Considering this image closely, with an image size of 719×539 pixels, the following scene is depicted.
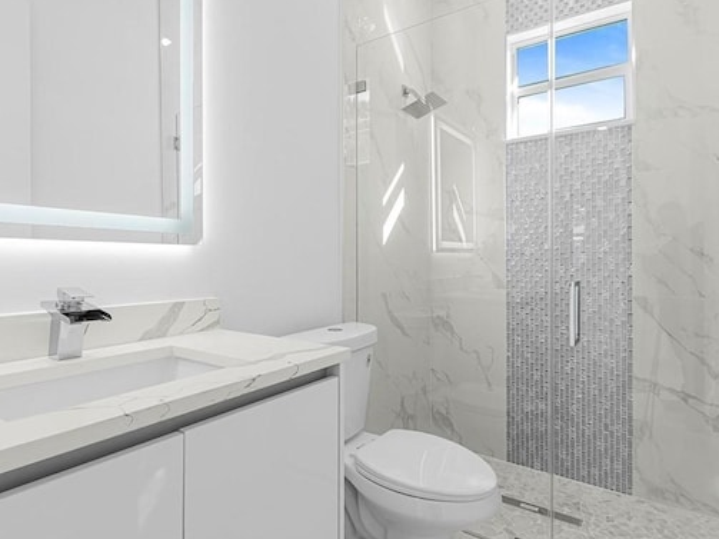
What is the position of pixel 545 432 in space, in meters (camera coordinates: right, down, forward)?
(0.74, 0.65, 1.93)

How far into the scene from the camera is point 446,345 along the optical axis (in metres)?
2.05

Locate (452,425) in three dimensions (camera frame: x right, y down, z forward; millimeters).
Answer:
(393, 658, 2059)

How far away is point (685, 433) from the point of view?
6.03 ft

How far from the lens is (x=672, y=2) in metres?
1.89

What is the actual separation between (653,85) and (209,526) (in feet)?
6.76

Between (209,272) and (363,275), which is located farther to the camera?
(363,275)

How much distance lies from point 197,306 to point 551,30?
166cm

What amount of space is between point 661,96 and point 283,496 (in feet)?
6.29

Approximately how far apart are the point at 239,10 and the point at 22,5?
2.07ft

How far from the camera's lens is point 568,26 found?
6.80 ft

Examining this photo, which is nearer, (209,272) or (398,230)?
(209,272)

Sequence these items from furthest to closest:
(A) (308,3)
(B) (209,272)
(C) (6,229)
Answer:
(A) (308,3) > (B) (209,272) > (C) (6,229)

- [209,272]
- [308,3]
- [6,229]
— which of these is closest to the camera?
[6,229]

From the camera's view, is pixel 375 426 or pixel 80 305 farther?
pixel 375 426

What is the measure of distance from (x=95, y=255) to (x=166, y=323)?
0.23m

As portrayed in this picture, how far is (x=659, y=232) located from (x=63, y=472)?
200 cm

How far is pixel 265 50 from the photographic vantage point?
1.61 metres

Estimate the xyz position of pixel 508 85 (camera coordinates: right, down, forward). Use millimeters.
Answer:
(577, -715, 1902)

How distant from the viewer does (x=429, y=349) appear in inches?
82.1

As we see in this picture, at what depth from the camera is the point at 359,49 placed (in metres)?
2.06

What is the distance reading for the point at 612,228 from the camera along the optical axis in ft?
6.18

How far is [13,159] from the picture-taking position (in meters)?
1.04
